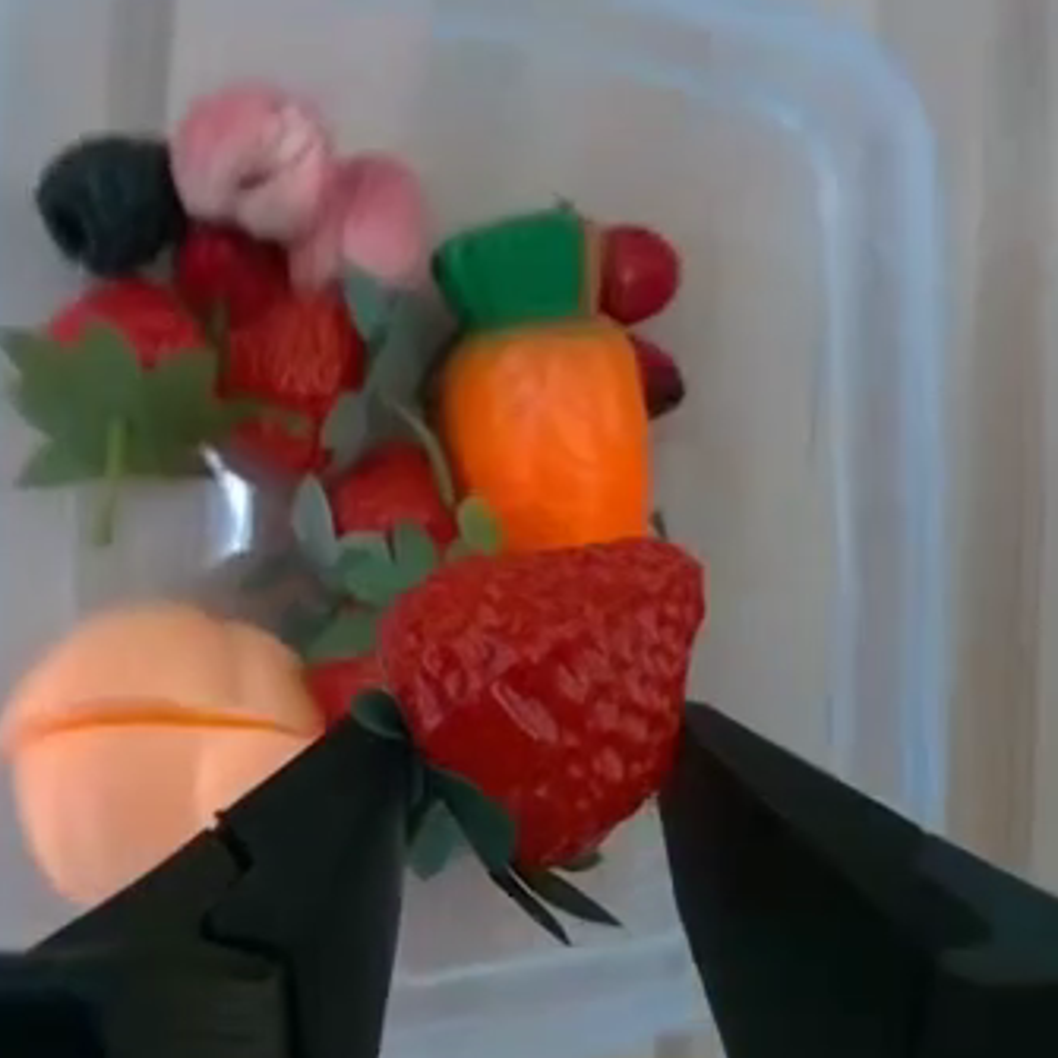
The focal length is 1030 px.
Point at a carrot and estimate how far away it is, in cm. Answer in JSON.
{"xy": [551, 415], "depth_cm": 19.3}
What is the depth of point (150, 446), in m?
0.192
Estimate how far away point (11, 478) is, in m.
0.194
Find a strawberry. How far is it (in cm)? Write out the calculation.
Location: (551, 690)
Edge pixels: (534, 552), (568, 857)
Apparent size = sqrt((568 - 534)**2 + (857 - 552)**2) = 307 px
Physical size ~ 3.0 cm
Depth = focal length * physical size / apparent size = 1030 * 3.0 / 307 = 10.1 cm
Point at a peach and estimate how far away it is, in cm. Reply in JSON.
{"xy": [150, 746], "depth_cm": 16.0}
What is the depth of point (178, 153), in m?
0.179
